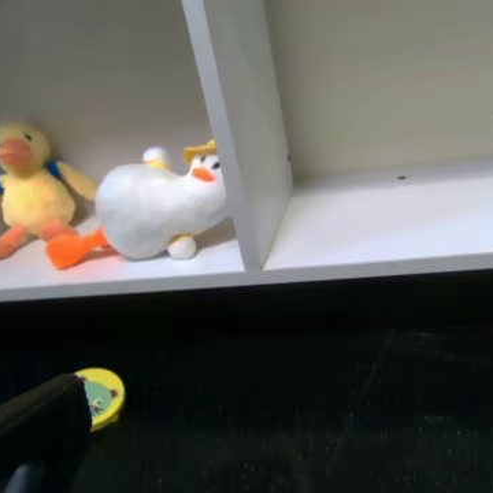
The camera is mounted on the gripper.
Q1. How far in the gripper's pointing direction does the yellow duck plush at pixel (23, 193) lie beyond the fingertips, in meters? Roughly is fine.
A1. 0.32 m

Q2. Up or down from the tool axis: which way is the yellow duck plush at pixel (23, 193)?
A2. down

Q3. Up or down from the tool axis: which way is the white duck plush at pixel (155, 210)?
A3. down

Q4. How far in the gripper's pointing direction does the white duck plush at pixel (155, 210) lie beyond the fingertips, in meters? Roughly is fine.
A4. 0.24 m

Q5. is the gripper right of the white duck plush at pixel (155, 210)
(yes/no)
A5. yes

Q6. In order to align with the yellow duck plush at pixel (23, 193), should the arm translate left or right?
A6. left

